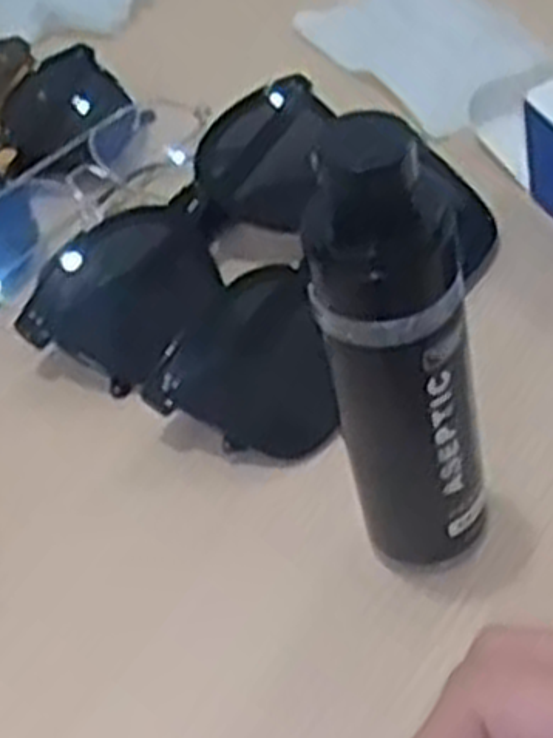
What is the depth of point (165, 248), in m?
0.43
